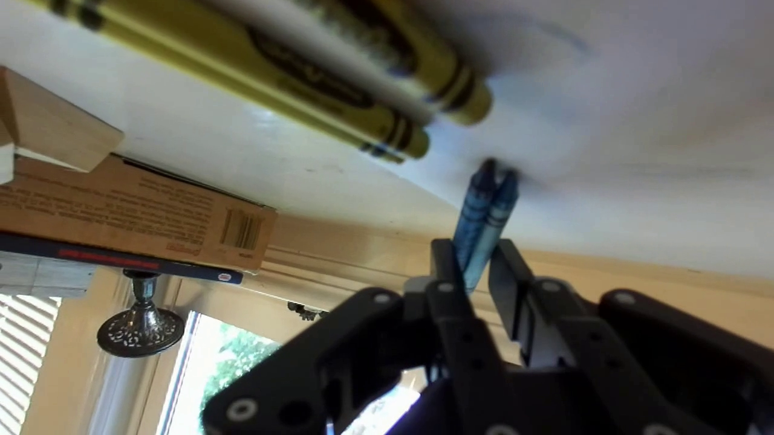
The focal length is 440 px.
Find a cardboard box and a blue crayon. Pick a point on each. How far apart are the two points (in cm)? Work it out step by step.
Cardboard box: at (157, 208), depth ≈ 27.5 cm
Blue crayon: at (490, 232), depth ≈ 14.5 cm
Gap in the image plane ≈ 17.7 cm
Depth gap = 27.5 - 14.5 = 13.0 cm
Distance = √(gap in the image plane² + depth gap²) = √(17.7² + 13.0²) = 22.0 cm
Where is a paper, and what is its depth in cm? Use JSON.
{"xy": [640, 133], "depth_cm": 8.5}
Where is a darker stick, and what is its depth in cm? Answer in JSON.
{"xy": [471, 214], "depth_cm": 13.9}
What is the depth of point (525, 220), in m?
0.191
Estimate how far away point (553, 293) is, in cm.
12.3
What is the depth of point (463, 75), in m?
0.068
